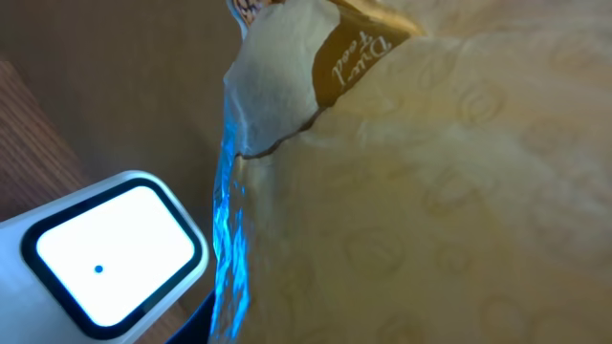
Q: What's the camera depth reading for the point at column 42, row 25? Answer in mm. No need to be exact.
A: 294
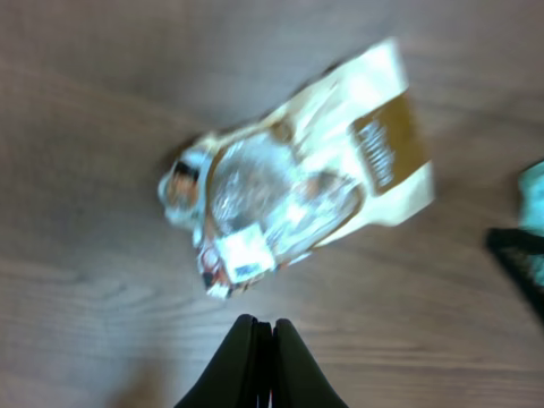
Q: What's the camera depth reading for the point at column 516, row 319? Answer in mm. No need to be exact.
A: 404
